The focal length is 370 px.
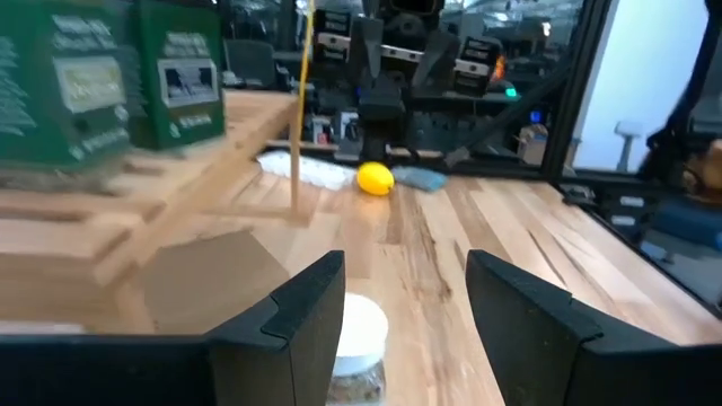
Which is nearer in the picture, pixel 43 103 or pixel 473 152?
pixel 43 103

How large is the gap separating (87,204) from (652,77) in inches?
123.72

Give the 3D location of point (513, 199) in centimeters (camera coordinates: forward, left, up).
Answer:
(66.0, -27.2, 1.9)

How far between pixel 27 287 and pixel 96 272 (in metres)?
0.022

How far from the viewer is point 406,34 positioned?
0.358 meters

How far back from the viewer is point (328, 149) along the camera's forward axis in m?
0.826

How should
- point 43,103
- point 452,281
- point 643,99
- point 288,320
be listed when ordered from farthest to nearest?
1. point 643,99
2. point 452,281
3. point 43,103
4. point 288,320

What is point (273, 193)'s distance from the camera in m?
0.610

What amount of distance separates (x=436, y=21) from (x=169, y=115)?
0.911 feet

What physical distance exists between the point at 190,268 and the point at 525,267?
374 mm

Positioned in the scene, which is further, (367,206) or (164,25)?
(367,206)

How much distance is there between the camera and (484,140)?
0.773m

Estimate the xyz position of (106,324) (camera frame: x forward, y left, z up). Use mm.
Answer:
(122, 87, -39)

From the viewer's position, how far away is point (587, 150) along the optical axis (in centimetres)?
274.1

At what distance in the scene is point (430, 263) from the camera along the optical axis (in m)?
0.441

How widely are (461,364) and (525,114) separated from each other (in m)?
0.600

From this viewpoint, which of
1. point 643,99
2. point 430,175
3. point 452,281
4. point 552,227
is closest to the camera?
point 452,281

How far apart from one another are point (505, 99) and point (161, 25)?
115.2 cm

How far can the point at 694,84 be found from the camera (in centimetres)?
70.5

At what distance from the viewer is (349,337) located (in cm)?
17.8

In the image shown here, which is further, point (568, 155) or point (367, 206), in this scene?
point (568, 155)

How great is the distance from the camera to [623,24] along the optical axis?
2397 millimetres

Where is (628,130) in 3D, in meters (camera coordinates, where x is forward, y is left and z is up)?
(1.609, -1.180, 0.352)
